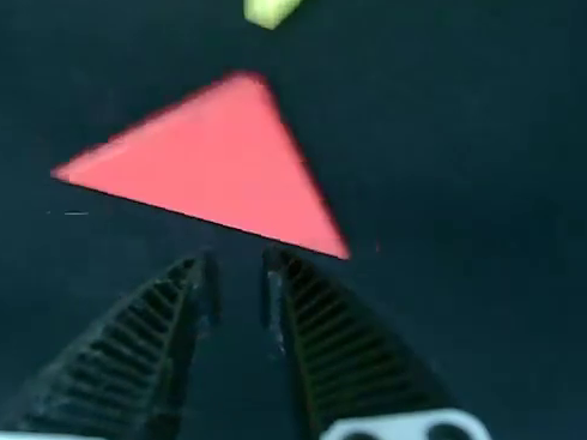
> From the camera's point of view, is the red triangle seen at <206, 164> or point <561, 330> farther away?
point <561, 330>
